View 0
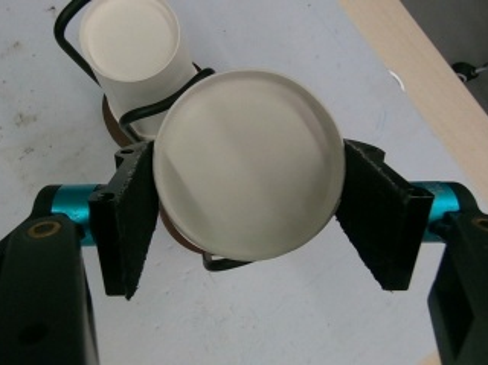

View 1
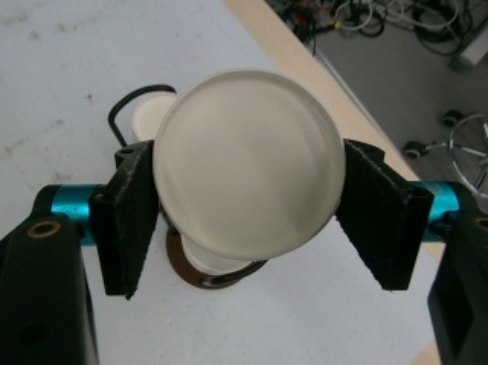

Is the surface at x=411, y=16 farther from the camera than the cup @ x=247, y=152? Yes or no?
yes
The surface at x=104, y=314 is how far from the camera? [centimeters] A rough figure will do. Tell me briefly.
Around 35 cm.
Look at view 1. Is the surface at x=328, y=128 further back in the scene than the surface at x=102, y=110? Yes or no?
no
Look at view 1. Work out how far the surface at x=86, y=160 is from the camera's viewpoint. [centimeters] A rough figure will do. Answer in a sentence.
The camera is 40 cm from the surface at x=86, y=160.
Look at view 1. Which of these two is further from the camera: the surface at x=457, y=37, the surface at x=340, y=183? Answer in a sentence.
I think the surface at x=457, y=37.
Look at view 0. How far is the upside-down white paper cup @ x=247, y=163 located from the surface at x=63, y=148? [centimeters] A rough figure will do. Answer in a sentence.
That's roughly 27 cm.
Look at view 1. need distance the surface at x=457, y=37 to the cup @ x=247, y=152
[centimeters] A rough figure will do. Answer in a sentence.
They're about 175 cm apart.
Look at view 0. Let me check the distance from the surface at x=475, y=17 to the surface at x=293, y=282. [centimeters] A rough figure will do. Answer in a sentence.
It's about 125 cm.
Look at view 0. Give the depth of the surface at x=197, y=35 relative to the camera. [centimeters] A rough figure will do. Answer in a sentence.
The surface at x=197, y=35 sits about 33 cm away.
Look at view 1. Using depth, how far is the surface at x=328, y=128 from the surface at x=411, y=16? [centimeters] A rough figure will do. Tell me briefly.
Looks like 169 cm.
